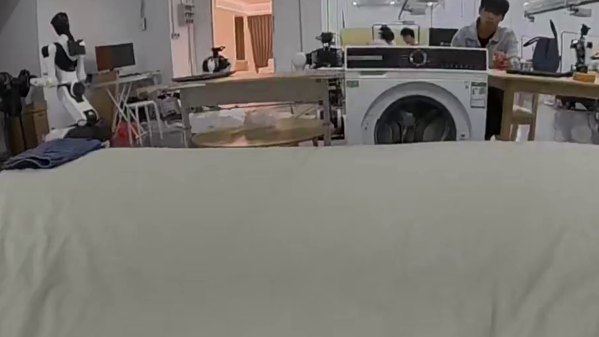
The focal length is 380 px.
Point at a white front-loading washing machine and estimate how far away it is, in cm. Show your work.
Position in the image: (405, 94)
Edge pixels: (345, 95), (487, 95)
Size in the image = 487 - 345 = 142 px
Actual size ≈ 57.9 cm
Depth = focal length * actual size / size in the image = 380 * 57.9 / 142 = 154.9 cm
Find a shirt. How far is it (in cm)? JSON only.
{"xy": [503, 41], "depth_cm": 229.7}
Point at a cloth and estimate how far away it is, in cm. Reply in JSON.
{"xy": [51, 155], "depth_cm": 87.0}
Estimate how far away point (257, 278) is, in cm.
43.3
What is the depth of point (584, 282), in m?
0.39
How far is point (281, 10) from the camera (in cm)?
582.8
